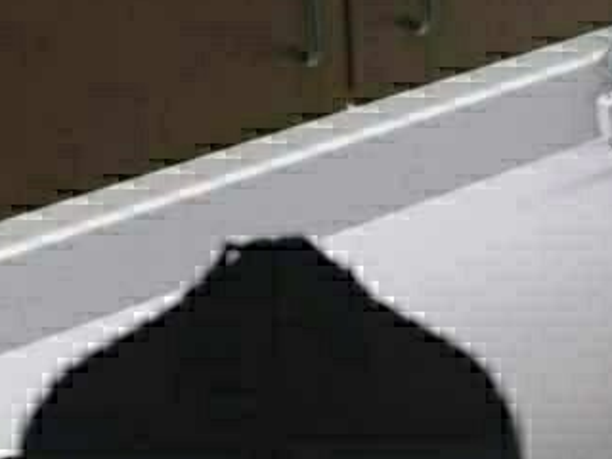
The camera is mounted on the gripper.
(1) Say which is more distant from the camera: point x=217, y=123 or point x=454, y=148.
Solution: Point x=454, y=148.
(2) How far away from the viewer does point x=576, y=199 sit?
Solution: 43.7 inches.
(3) depth of point x=379, y=230
Solution: 42.9 inches.
(4) How far away does point x=590, y=129 sit from the point where this was shot?
Solution: 46.9 inches.
(5) Which is closer to the camera if you compare point x=222, y=176 and point x=582, y=111?
Solution: Point x=222, y=176.
(6) what's the real distance point x=576, y=199 to point x=582, y=111
Solution: 4.3 inches.
